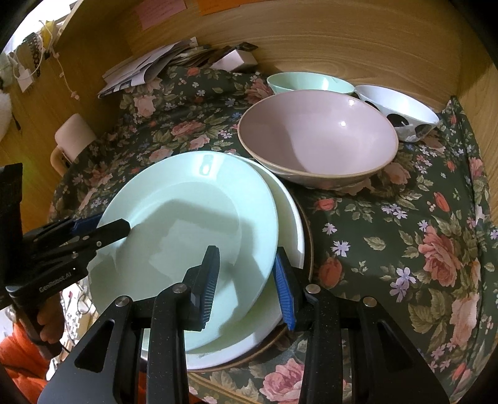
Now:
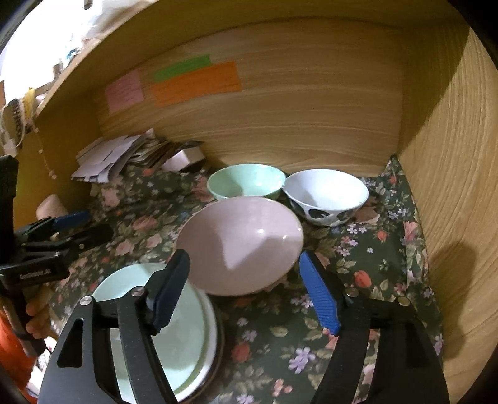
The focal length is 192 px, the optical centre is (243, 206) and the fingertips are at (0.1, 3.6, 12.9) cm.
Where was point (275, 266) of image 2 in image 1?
[365, 162]
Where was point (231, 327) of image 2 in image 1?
[317, 236]
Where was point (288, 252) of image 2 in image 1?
[378, 150]
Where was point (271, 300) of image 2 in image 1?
[360, 204]
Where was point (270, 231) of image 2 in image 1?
[353, 127]
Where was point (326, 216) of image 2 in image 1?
[405, 125]
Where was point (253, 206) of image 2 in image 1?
[330, 100]
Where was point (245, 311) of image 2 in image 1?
[331, 216]
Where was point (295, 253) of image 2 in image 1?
[388, 151]
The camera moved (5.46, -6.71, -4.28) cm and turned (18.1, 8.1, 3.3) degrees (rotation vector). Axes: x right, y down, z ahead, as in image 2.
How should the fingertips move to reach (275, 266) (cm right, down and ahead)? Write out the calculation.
Same point in image 1: (365, 162)
Lens distortion: too large to triangulate
Depth by eye ≈ 23.1 cm
Right of the camera ≈ 4.0 cm
Down from the camera ≈ 7.6 cm
From the fingertips = (right, down, depth) − fingertips = (4.0, 7.6, 23.1) − (0.1, 3.6, 12.9) = (3.9, 4.0, 10.2) cm
If I closed now, would that point be between the fingertips? no
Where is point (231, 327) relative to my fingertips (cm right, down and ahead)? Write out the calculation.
Same point in image 1: (317, 236)
Lens distortion: too large to triangulate
Depth by eye ≈ 18.2 cm
Right of the camera ≈ -1.3 cm
Down from the camera ≈ 13.5 cm
From the fingertips = (right, down, depth) − fingertips = (-1.3, 13.5, 18.2) − (0.1, 3.6, 12.9) = (-1.4, 9.9, 5.3) cm
If I closed now, would that point be between the fingertips? no
